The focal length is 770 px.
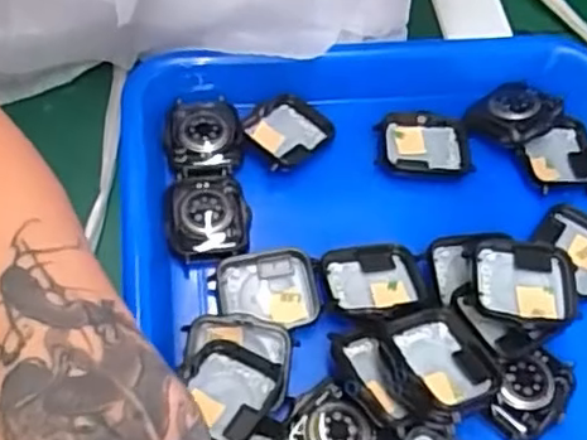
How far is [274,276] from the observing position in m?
0.350

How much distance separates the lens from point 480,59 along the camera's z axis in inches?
16.34

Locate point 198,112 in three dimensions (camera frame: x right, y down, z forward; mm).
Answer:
(-49, -55, 391)

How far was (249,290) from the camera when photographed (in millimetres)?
350

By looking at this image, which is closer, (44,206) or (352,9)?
(44,206)

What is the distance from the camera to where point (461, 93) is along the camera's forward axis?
420 millimetres

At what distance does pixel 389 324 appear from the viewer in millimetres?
322

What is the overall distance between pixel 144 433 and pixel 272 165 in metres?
0.205

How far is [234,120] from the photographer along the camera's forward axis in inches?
15.50

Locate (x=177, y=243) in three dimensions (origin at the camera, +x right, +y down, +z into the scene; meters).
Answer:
(-0.054, 0.011, 0.356)

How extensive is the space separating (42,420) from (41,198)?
95mm

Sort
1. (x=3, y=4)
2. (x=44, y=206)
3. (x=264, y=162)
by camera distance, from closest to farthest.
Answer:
(x=44, y=206) < (x=3, y=4) < (x=264, y=162)

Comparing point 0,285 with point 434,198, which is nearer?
point 0,285

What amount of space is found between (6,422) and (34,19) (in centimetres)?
22.5

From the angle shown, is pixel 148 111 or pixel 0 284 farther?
pixel 148 111

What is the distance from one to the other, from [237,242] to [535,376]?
0.139 m

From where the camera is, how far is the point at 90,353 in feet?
0.670

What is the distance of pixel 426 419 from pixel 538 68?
20.5cm

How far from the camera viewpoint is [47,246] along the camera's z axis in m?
0.236

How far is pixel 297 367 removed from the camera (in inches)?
13.07

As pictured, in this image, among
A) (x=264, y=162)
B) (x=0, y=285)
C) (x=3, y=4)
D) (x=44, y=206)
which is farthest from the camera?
(x=264, y=162)

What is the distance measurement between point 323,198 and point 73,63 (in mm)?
148

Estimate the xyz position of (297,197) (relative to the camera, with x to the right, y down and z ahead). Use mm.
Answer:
(1, -11, 389)
